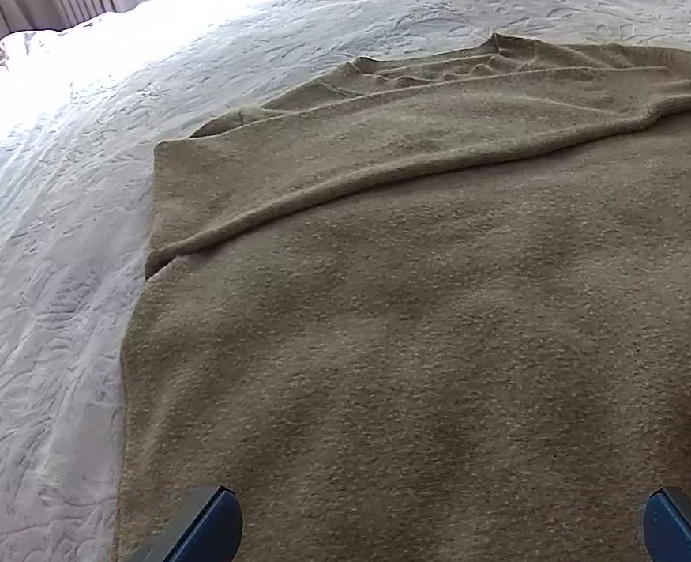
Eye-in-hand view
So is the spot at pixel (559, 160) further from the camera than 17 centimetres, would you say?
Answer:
Yes
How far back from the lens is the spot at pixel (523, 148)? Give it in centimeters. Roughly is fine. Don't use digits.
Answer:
Twenty-six centimetres
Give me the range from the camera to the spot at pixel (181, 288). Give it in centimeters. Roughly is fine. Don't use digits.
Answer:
Twenty-five centimetres
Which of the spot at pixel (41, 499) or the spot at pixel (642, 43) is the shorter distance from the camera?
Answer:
The spot at pixel (41, 499)
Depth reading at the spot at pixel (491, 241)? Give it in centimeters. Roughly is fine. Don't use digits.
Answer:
Twenty-one centimetres
